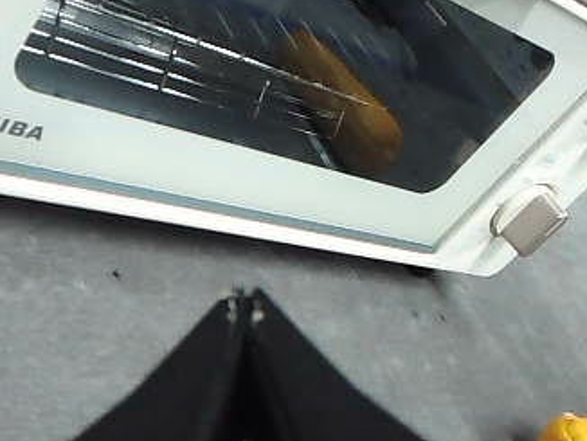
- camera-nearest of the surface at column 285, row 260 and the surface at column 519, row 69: the surface at column 519, row 69
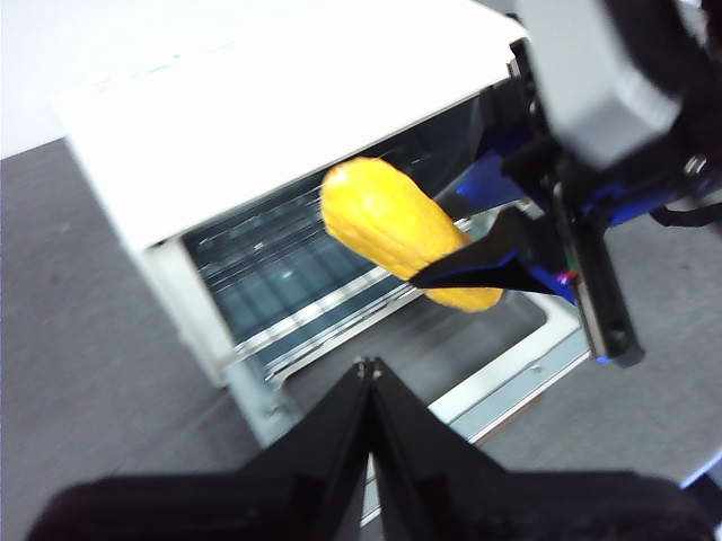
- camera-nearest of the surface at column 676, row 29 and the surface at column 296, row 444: the surface at column 296, row 444
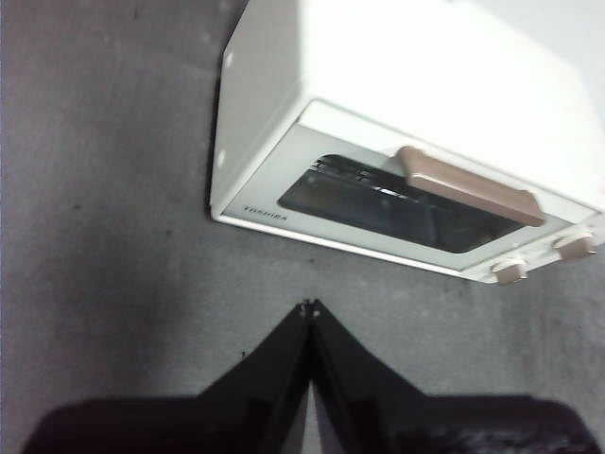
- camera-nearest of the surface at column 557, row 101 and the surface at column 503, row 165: the surface at column 503, row 165
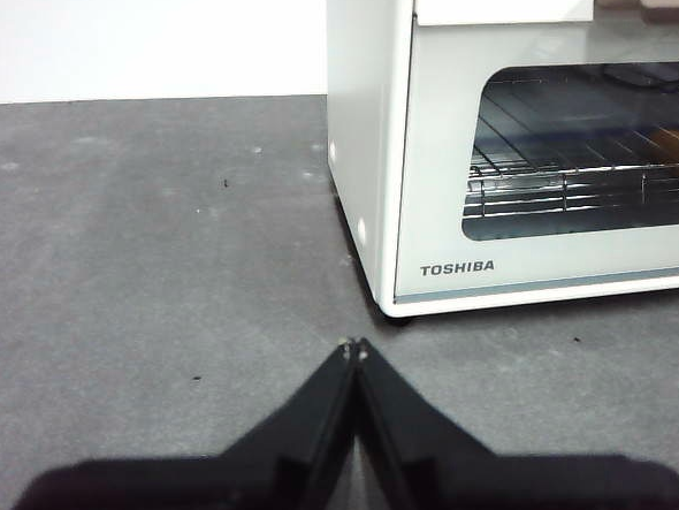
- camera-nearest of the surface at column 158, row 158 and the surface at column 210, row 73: the surface at column 158, row 158
